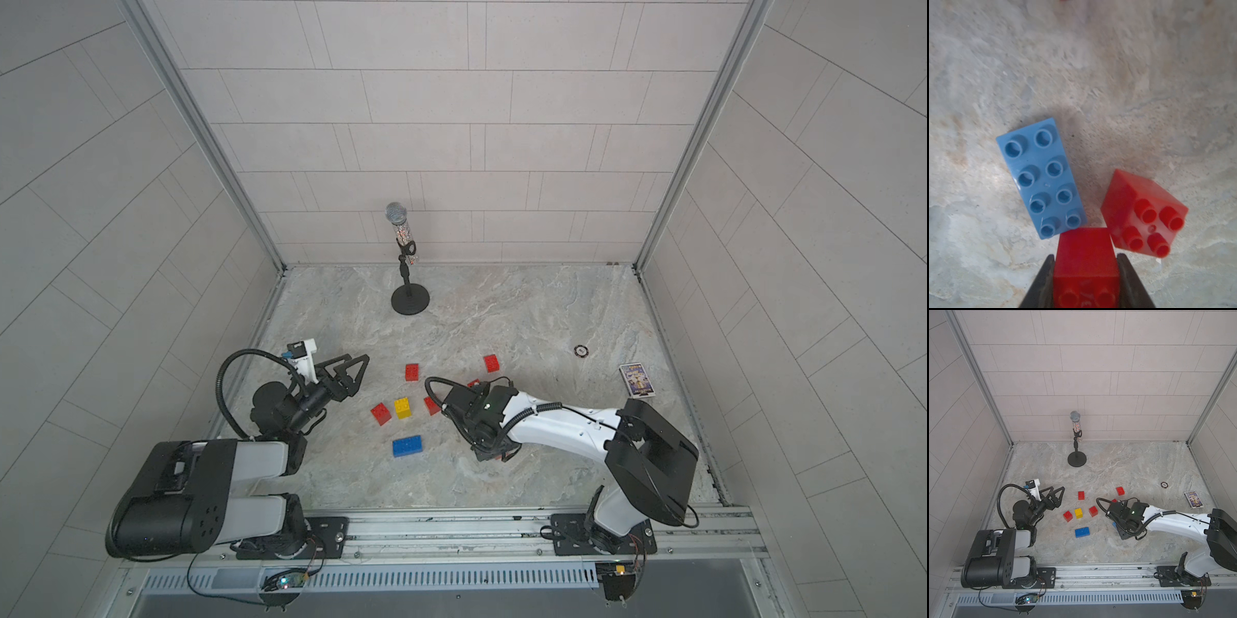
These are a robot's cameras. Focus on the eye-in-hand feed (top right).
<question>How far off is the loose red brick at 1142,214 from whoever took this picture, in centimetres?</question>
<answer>I'd estimate 8.2 cm.</answer>
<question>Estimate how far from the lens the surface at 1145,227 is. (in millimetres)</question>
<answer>Roughly 88 mm from the viewpoint.</answer>
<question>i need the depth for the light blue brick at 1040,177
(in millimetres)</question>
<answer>The light blue brick at 1040,177 sits about 94 mm away.</answer>
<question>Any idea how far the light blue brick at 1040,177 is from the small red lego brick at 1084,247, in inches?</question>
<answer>Just about 1.7 in.</answer>
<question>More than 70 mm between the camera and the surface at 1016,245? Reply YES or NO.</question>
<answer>YES</answer>
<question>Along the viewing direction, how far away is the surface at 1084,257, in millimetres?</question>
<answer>Somewhere near 86 mm.</answer>
